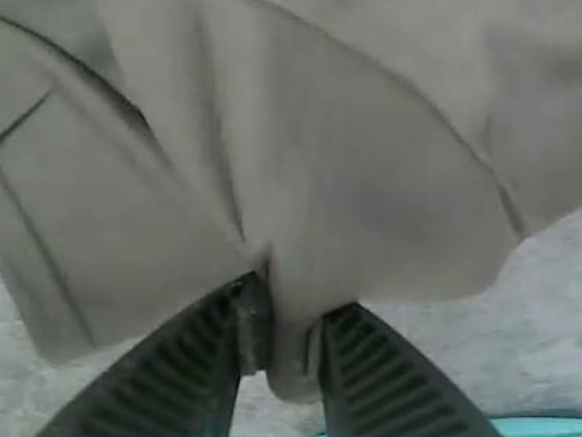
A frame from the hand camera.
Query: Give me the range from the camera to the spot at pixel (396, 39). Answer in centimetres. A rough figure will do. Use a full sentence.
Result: The spot at pixel (396, 39) sits 17 cm from the camera.
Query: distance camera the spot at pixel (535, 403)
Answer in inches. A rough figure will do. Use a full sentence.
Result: The spot at pixel (535, 403) lies at roughly 11 in from the camera.
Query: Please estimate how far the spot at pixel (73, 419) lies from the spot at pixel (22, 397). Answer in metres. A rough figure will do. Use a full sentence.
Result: As the crow flies, the spot at pixel (73, 419) to the spot at pixel (22, 397) is 0.19 m.
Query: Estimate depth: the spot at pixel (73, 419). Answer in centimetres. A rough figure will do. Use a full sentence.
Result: The spot at pixel (73, 419) sits 9 cm from the camera.
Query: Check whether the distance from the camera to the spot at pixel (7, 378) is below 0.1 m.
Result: No.
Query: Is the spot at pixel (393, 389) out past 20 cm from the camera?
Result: No.
